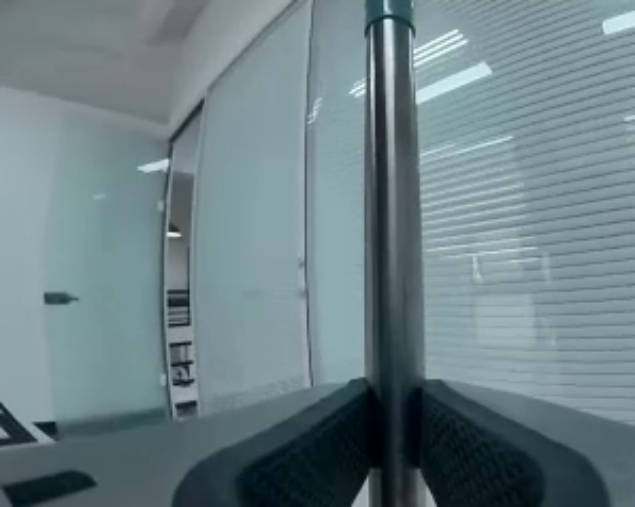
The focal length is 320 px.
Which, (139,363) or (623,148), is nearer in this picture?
(623,148)

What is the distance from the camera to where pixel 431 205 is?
2.204 feet

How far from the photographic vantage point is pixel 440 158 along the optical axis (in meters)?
0.65

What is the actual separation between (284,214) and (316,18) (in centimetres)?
76.3

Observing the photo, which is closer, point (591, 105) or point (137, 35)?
point (591, 105)

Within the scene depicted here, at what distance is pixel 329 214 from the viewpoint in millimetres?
930

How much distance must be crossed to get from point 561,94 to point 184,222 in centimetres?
248.3

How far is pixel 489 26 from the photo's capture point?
54.5 centimetres

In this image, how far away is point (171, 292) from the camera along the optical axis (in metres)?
2.44

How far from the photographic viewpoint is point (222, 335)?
1.46 m

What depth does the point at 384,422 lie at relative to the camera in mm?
106

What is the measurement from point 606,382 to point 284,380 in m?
0.93

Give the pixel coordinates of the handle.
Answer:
(391, 205)

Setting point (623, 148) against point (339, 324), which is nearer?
point (623, 148)

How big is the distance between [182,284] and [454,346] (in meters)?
2.26

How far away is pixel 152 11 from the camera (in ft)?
7.34

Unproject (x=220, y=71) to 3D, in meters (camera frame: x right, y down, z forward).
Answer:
(-0.606, -1.039, 1.732)

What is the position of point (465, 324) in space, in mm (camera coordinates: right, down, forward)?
(297, 153, 608)
